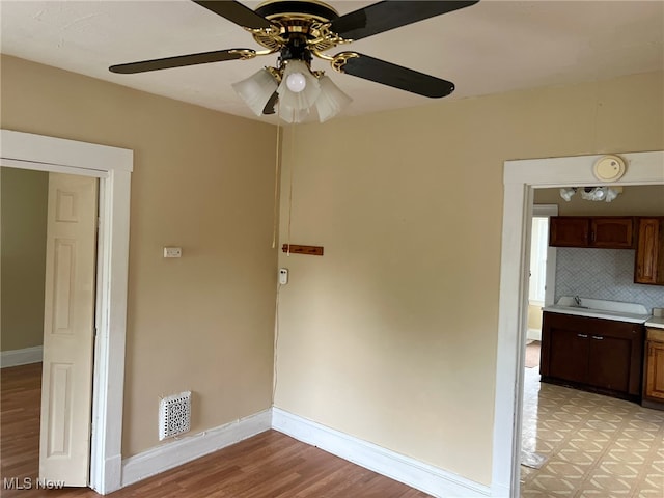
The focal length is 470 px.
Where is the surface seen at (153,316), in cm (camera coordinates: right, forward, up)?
(-118, 311, -45)

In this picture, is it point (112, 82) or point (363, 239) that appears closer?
point (112, 82)

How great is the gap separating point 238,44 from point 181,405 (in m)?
2.41

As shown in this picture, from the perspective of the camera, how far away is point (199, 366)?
3.43 m

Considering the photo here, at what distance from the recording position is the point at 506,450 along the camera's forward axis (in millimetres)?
2725

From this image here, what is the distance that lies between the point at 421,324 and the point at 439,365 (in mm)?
282

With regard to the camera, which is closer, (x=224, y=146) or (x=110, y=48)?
(x=110, y=48)

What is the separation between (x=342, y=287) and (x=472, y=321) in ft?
3.35

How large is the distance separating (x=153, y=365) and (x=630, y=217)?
508 centimetres

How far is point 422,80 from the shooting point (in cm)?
149

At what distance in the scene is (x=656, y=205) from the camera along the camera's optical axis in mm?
5223

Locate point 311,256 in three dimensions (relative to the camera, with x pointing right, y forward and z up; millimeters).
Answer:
(-160, 3729, -61)

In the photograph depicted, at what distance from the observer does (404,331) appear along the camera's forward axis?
10.5ft

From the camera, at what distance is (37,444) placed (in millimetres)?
3451

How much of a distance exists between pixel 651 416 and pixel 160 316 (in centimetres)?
472

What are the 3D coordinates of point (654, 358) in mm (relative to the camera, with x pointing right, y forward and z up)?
(3315, 4863, -1126)

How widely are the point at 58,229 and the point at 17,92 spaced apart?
841 mm

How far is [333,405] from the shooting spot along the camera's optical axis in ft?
11.8

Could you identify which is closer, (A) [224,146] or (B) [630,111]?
(B) [630,111]

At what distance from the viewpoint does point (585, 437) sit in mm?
4105

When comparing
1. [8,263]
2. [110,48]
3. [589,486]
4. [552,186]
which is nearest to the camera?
[110,48]

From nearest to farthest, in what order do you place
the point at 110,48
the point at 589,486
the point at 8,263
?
the point at 110,48
the point at 589,486
the point at 8,263

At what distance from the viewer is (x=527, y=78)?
2.47m
